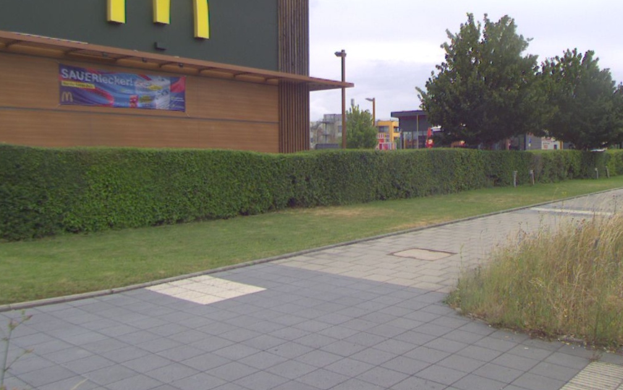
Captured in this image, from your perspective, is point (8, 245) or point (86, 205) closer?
point (8, 245)

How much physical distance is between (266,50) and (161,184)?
11.2 meters

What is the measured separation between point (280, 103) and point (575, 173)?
15401 millimetres

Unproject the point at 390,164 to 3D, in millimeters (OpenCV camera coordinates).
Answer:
(2237, -833, 17136)

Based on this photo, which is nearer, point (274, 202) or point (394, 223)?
point (394, 223)

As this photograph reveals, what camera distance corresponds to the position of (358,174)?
16174 mm

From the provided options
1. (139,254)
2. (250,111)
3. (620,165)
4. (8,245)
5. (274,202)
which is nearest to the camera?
(139,254)

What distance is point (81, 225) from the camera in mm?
10924

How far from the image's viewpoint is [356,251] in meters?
9.11

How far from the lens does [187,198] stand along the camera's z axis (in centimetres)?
1228

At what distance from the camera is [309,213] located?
1360 cm

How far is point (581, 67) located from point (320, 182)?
20.6m

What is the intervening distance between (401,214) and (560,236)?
5.77m

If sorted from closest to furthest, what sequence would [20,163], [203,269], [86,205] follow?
[203,269]
[20,163]
[86,205]

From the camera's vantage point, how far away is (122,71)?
17842mm

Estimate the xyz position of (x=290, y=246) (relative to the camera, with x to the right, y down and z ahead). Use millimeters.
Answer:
(-304, 742, 9288)

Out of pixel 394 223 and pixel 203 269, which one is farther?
pixel 394 223

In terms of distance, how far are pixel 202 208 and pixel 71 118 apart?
6342mm

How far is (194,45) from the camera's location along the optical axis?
1961 centimetres

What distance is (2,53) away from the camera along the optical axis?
15.5m

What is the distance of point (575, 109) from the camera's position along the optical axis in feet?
97.6

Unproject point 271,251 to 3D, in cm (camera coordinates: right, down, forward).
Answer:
(-57, 78, 890)

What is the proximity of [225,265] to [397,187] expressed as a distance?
10194 mm
